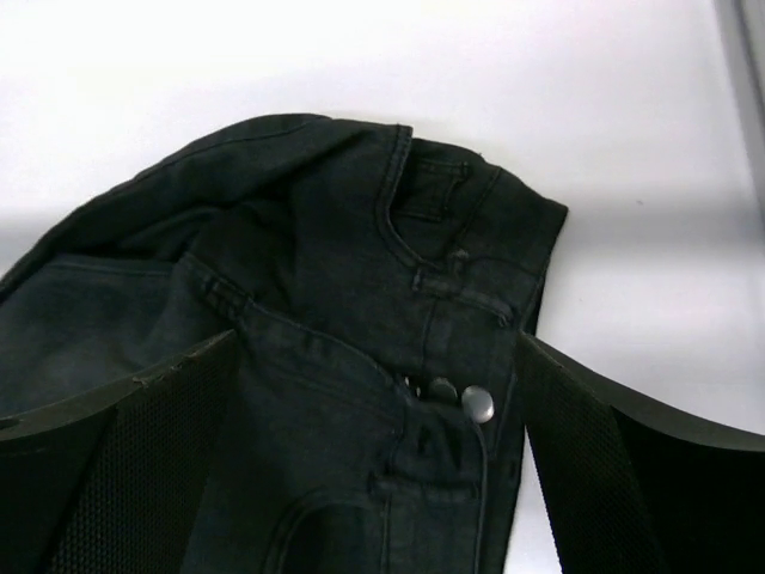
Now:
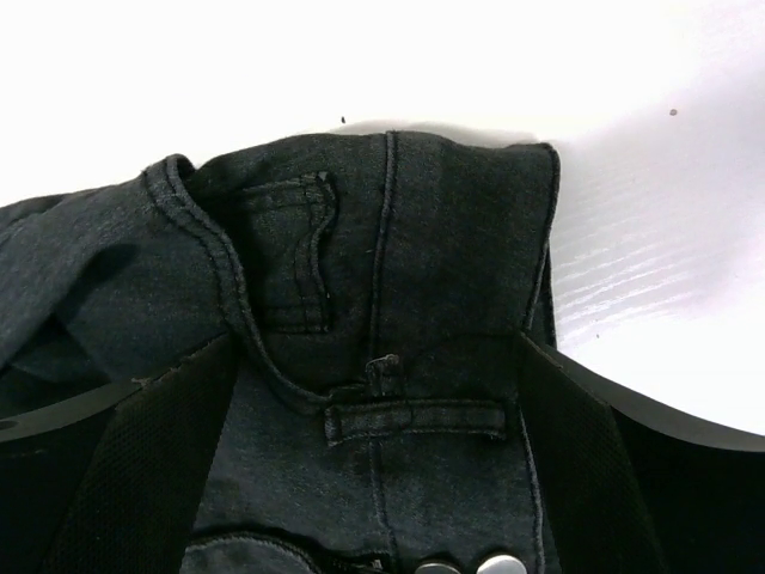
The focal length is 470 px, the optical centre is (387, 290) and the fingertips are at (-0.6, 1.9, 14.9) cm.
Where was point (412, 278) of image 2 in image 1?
[490, 222]
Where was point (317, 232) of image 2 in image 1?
[455, 181]
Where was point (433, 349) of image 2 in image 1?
[487, 259]
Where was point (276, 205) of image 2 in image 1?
[434, 172]
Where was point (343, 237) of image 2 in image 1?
[467, 187]
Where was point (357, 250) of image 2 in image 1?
[470, 196]
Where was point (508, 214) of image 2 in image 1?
[542, 218]
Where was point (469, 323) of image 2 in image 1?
[511, 258]
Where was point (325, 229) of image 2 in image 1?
[460, 181]
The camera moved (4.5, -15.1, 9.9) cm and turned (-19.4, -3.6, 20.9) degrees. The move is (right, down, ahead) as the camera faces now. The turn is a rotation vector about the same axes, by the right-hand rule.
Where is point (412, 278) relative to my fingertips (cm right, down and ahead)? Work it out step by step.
In image 1: (490, 222)
Lens distortion: small
Corrected for the turn = (490, 222) rotated by (19.4, 3.6, -20.9) degrees = (469, 0)
Shift in y = 0 − 278 = -278 px
Pixels from centre = 0 − 290 = -290 px
Depth = (focal length × move down − pixels from centre × move ahead) / shift = (470 × (-15.1) − (-290) × 9.9) / (-278) = (-7097 − (-2871)) / (-278) = -4226 / (-278) = 15.2 cm
Right of the camera = (x − centre x) × depth / focal length = (412 − 387) × 15.2 / 470 = 0.8 cm
Down from the camera = (y − centre y) × depth / focal length = (278 − 290) × 15.2 / 470 = -0.4 cm
From the fingertips = (right, down, depth) − fingertips = (0.8, -0.4, 15.2) − (-0.6, 1.9, 14.9) = (1.4, -2.3, 0.3) cm
Between the fingers? no
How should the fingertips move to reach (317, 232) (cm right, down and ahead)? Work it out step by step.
In image 1: (455, 181)
Lens distortion: small
Corrected for the turn = (455, 181) rotated by (19.4, 3.6, -20.9) degrees = (415, -35)
Shift in y = -35 − 232 = -267 px
Pixels from centre = -35 − 290 = -325 px
Depth = (focal length × move down − pixels from centre × move ahead) / shift = (470 × (-15.1) − (-325) × 9.9) / (-267) = (-7097 − (-3217.5)) / (-267) = -3879.5 / (-267) = 14.5 cm
Right of the camera = (x − centre x) × depth / focal length = (317 − 387) × 14.5 / 470 = -2.2 cm
Down from the camera = (y − centre y) × depth / focal length = (232 − 290) × 14.5 / 470 = -1.8 cm
From the fingertips = (right, down, depth) − fingertips = (-2.2, -1.8, 14.5) − (-0.6, 1.9, 14.9) = (-1.6, -3.7, -0.4) cm
Between the fingers? no
